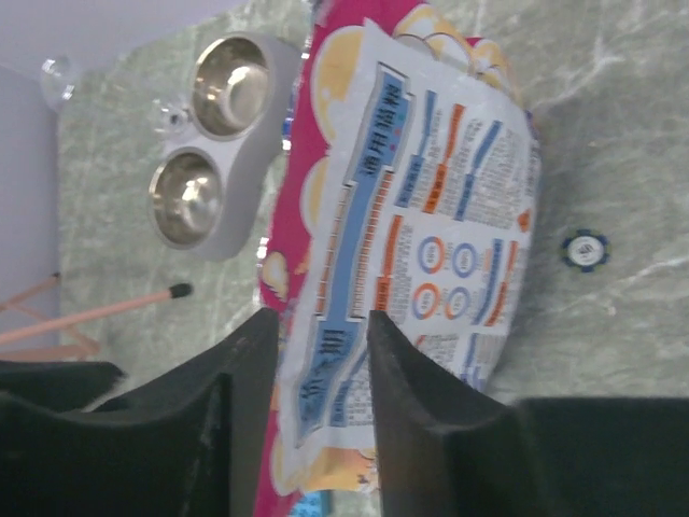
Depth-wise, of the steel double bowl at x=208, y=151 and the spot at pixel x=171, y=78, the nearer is the steel double bowl at x=208, y=151.
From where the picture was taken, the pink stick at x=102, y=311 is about 62cm away.
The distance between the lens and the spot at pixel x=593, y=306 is 43cm.
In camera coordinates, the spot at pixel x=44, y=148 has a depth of 84cm.
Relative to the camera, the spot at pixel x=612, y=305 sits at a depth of 42cm.
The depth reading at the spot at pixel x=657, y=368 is 40cm.
